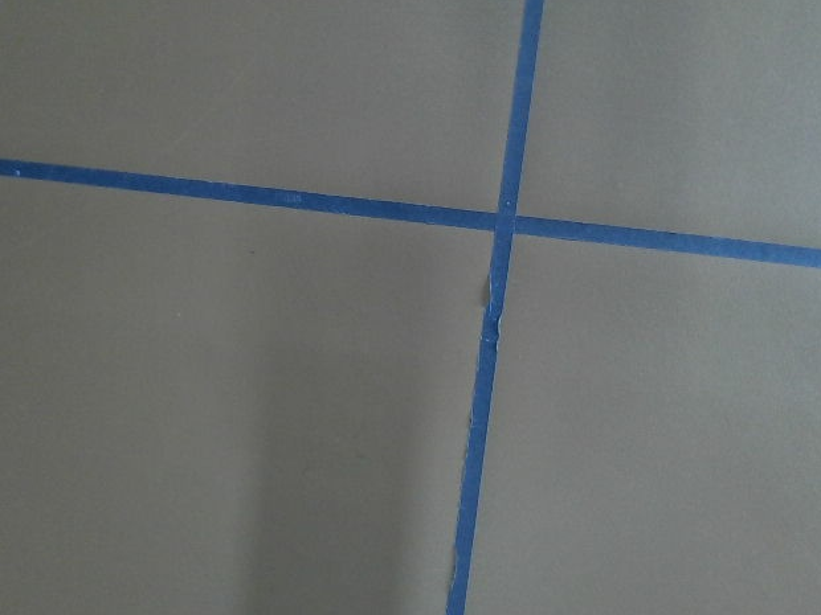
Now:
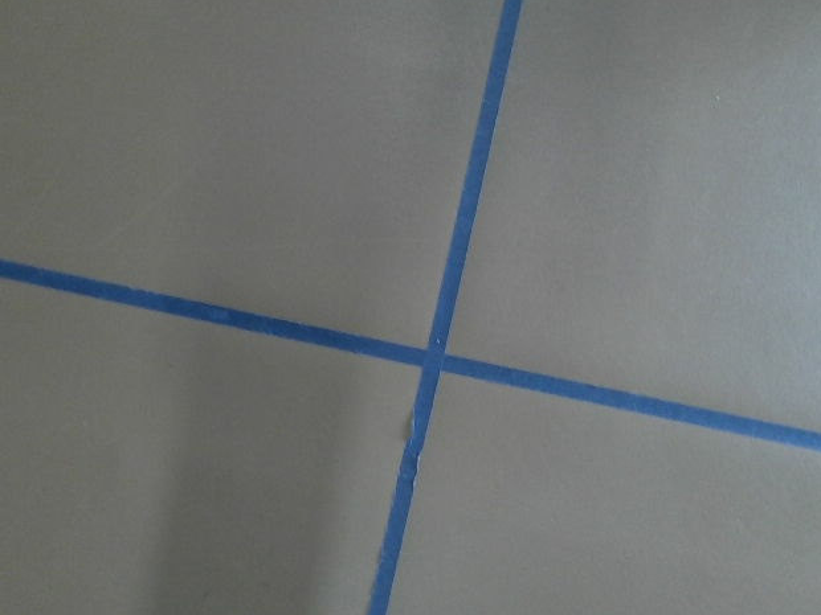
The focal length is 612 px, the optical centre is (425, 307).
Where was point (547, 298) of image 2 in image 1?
[617, 148]
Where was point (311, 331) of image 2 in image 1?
[382, 206]
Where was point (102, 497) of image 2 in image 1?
[201, 383]
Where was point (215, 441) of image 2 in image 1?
[300, 320]
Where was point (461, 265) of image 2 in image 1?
[525, 124]
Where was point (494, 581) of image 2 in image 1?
[587, 437]
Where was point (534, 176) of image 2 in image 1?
[592, 26]
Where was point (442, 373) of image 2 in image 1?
[515, 235]
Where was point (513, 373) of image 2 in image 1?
[587, 228]
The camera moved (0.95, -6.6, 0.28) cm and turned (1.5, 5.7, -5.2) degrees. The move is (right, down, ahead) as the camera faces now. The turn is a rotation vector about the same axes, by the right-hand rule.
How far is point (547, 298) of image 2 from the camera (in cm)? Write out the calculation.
In image 1: (617, 148)
Lens distortion: small
Corrected for the turn = (617, 148) rotated by (-1.5, -5.7, 5.2) degrees = (563, 184)
Parallax in y = 184 − 298 = -114 px
Pixels from centre = 184 − 307 = -123 px
Depth = (focal length × move down − pixels from centre × move ahead) / parallax = (612 × (-6.6) − (-123) × 0.28) / (-114) = (-4039.2 − (-34.44)) / (-114) = -4004.76 / (-114) = 35.1 cm
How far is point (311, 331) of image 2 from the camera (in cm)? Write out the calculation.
In image 1: (382, 206)
Lens distortion: small
Corrected for the turn = (382, 206) rotated by (-1.5, -5.7, 5.2) degrees = (329, 215)
Parallax in y = 215 − 331 = -116 px
Pixels from centre = 215 − 307 = -92 px
Depth = (focal length × move down − pixels from centre × move ahead) / parallax = (612 × (-6.6) − (-92) × 0.28) / (-116) = (-4039.2 − (-25.76)) / (-116) = -4013.44 / (-116) = 34.6 cm
